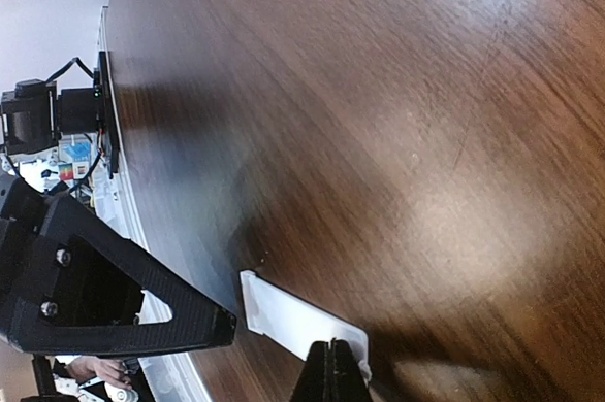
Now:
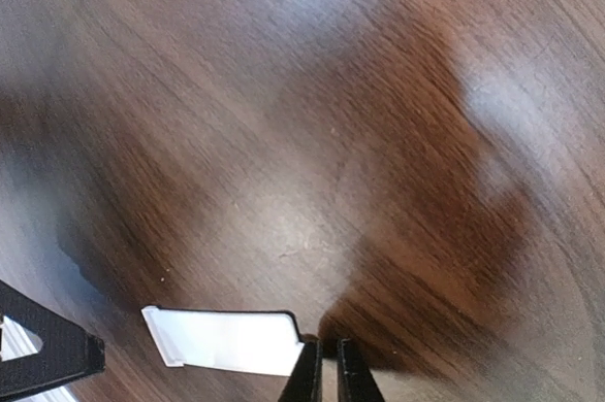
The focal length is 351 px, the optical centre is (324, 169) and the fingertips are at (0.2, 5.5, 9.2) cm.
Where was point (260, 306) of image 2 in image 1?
[336, 303]
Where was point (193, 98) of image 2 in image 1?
[291, 85]
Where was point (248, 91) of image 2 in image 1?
[335, 75]
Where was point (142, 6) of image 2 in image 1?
[252, 2]
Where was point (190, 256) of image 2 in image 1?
[284, 241]
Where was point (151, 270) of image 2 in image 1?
[254, 249]
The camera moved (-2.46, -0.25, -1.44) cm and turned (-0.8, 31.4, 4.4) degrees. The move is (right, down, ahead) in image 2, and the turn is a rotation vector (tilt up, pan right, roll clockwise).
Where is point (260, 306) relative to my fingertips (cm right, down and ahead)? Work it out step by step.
In image 1: (336, 303)
Lens distortion: small
Without the rotation = (336, 303) rotated by (0.8, -31.4, -4.4) degrees = (139, 322)
Shift in x = 139 - 260 = -121 px
Pixels from centre = 139 - 324 = -185 px
Depth = (focal length · move right - pixels from centre · move ahead) / shift = (351 · (-2.46) - (-185) · (-1.44)) / (-121) = (-863.46 - 266.4) / (-121) = -1129.86 / (-121) = 9.3 cm
Right of the camera ≈ -1.8 cm
Down from the camera ≈ 3.9 cm
Offset = (right, down, depth) - fingertips = (-1.8, 3.9, 9.3) - (0.2, 5.5, 9.2) = (-2.0, -1.6, 0.1) cm
If I closed now, would that point be between the fingertips? maybe
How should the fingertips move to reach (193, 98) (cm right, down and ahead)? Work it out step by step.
In image 1: (291, 85)
Lens distortion: small
Without the rotation = (291, 85) rotated by (0.8, -31.4, -4.4) degrees = (52, 70)
Shift in x = 52 - 193 = -141 px
Pixels from centre = 52 - 324 = -272 px
Depth = (focal length · move right - pixels from centre · move ahead) / shift = (351 · (-2.46) - (-272) · (-1.44)) / (-141) = (-863.46 - 391.68) / (-141) = -1255.14 / (-141) = 8.9 cm
Right of the camera ≈ -3.5 cm
Down from the camera ≈ -1.9 cm
Offset = (right, down, depth) - fingertips = (-3.5, -1.9, 8.9) - (0.2, 5.5, 9.2) = (-3.7, -7.4, -0.3) cm
If I closed now, would that point be between the fingertips? no
